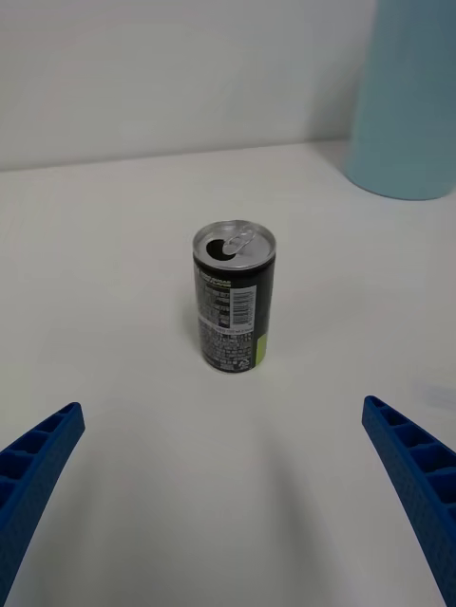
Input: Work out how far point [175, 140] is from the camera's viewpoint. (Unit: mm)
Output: approximately 580 mm
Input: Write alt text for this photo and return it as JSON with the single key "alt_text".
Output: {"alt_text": "An opened black drink can stands upright on a white surface between two blue gripper fingers, with a light blue object in the background."}
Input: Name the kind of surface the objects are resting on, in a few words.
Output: a plain white surface
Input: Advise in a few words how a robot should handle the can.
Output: grip the sides gently, keep it upright
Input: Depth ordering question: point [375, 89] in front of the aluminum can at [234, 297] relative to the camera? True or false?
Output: false
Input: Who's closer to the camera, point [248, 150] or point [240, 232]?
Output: point [240, 232]
